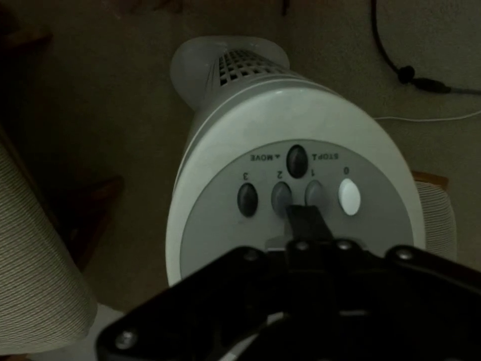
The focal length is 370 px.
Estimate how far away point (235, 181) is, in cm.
19.4
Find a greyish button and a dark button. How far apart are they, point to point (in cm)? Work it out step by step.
Greyish button: at (281, 192), depth: about 19.2 cm
Dark button: at (247, 194), depth: about 19.3 cm
Gap in the image plane: about 1.8 cm
Depth gap = 19.3 - 19.2 = 0.1 cm
Distance = sqrt(gap in the image plane^2 + depth gap^2) = sqrt(1.8^2 + 0.1^2) = 1.8 cm
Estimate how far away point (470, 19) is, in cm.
85.2
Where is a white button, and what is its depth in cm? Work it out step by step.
Location: (347, 191)
Edges: (349, 179), (349, 215)
Size in the image = 215 - 179 = 36 px
True size: about 1.9 cm
Depth = focal length * true size / size in the image = 370 * 1.9 / 36 = 19.5 cm
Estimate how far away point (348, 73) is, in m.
0.88
